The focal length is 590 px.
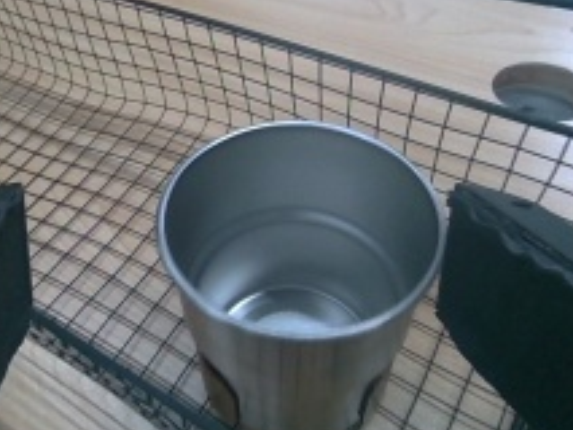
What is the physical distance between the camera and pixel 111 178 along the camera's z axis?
0.29 metres

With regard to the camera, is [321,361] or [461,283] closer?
[461,283]

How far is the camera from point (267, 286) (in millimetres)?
239

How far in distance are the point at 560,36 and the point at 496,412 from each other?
0.25 metres

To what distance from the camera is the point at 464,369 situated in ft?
0.74

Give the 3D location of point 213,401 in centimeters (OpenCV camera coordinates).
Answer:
(-2.6, 6.5, 20.5)

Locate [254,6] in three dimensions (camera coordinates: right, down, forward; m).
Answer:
(-0.023, -0.143, 0.396)

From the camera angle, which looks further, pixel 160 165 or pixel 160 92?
pixel 160 92

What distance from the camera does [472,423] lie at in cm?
21.5

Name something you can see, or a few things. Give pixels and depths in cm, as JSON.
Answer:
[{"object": "shiny stainless steel cup", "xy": [302, 278], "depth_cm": 23.8}]

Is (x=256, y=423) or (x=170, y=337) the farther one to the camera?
(x=170, y=337)

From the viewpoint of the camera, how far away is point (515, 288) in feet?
0.27

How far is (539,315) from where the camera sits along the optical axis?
8.0cm

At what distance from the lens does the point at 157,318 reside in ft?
0.78

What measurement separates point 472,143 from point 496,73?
6.5cm

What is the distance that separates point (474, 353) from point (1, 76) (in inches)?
13.48

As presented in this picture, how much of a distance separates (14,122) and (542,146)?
280mm

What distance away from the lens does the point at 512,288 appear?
0.276 ft
